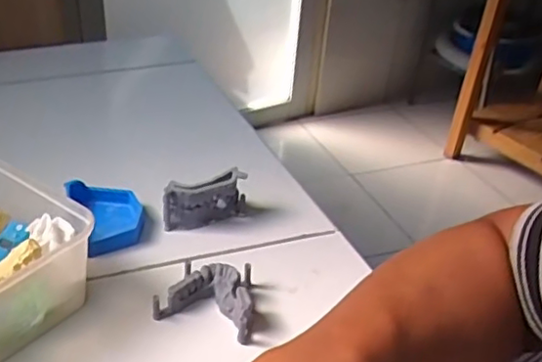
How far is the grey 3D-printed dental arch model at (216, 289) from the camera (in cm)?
44.8
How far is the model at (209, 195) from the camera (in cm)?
52.4
